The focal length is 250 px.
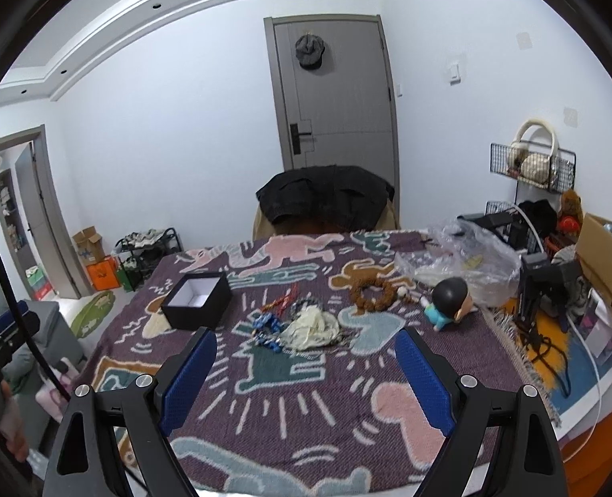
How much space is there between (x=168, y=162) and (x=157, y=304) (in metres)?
1.656

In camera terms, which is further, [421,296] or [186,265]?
[186,265]

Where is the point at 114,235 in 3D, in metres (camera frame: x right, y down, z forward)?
(-1.928, -0.166, 1.940)

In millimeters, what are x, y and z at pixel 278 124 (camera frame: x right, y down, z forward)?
(-199, -912, 1631)

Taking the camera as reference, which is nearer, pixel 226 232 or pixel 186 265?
pixel 186 265

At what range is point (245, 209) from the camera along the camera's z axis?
1922 mm

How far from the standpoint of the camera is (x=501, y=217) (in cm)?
40.0

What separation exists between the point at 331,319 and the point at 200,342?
31.7 cm

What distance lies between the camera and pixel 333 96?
5.085ft

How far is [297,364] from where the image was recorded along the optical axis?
0.327 meters

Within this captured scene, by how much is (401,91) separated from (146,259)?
2.436 meters

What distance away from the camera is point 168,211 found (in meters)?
1.883

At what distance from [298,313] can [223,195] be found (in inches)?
65.33

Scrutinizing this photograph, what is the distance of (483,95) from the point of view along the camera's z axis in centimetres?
63.9

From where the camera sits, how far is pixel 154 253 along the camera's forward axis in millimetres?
1847

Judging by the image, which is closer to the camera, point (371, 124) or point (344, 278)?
point (344, 278)

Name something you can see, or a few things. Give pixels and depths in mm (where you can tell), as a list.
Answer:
- cream pouch [311,328]: 371 mm
- red cord [282,302]
- clear plastic bag [465,256]
- brown bead bracelet [375,294]
- black jacket [325,200]: 872 mm

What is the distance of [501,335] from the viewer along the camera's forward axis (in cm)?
28.7
